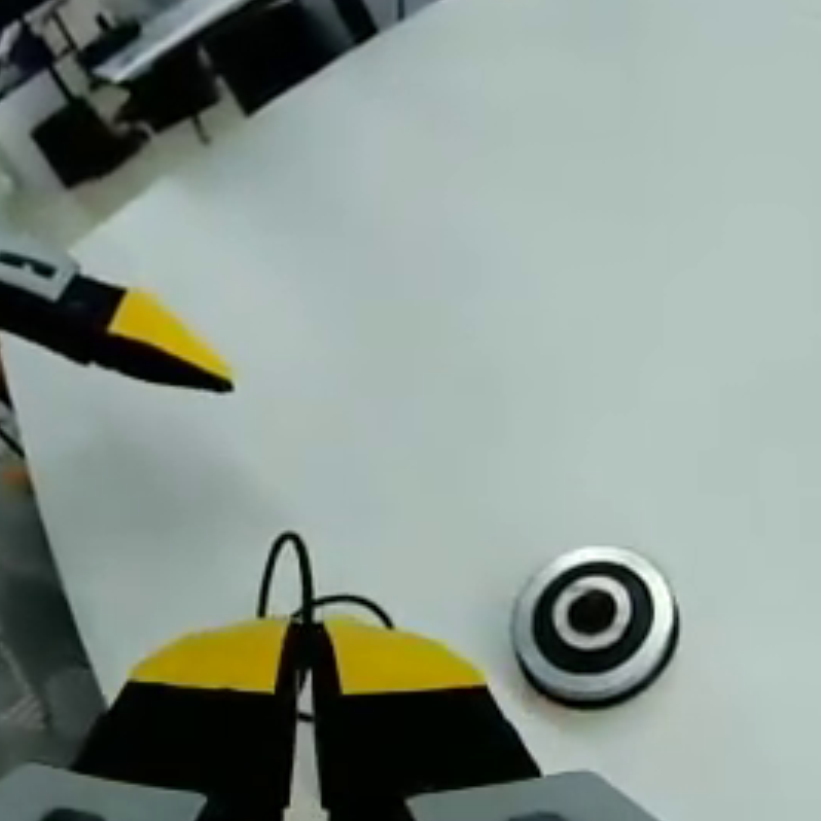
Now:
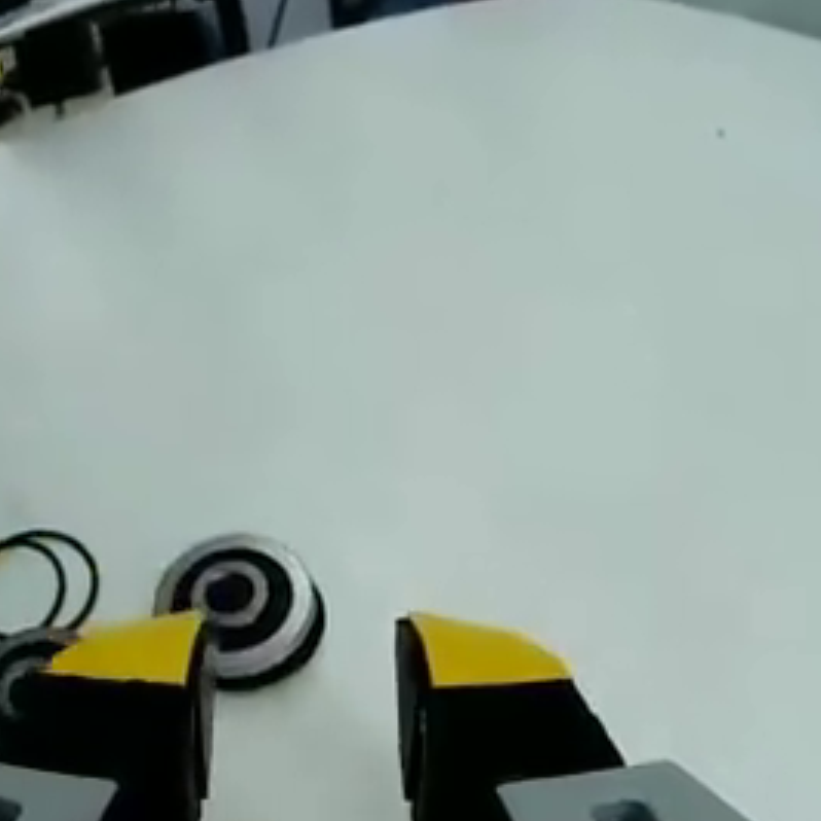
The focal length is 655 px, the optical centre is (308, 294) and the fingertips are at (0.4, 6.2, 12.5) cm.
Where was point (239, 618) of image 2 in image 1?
[602, 638]
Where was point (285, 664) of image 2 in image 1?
[646, 679]
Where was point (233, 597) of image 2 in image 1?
[594, 617]
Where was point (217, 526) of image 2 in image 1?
[555, 541]
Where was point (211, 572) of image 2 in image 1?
[570, 592]
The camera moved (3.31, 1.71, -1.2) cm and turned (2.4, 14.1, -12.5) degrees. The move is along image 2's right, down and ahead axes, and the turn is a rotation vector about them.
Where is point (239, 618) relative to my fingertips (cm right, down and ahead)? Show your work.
Same point in image 1: (602, 638)
Lens distortion: too large to triangulate
Estimated depth ≈ 14.7 cm
Right of the camera ≈ -1.7 cm
Down from the camera ≈ 8.0 cm
Offset = (right, down, depth) - fingertips = (-1.7, 8.0, 14.7) - (0.4, 6.2, 12.5) = (-2.1, 1.8, 2.2) cm
Between the fingers? no
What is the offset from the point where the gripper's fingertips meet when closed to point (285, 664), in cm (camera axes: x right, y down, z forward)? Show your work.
Same point in image 1: (646, 679)
Lens distortion: too large to triangulate
Estimated depth ≈ 14.5 cm
Right of the camera ≈ -0.6 cm
Down from the camera ≈ 9.2 cm
Offset = (right, down, depth) - fingertips = (-0.6, 9.2, 14.5) - (0.4, 6.2, 12.5) = (-1.0, 3.0, 2.0) cm
Between the fingers? no
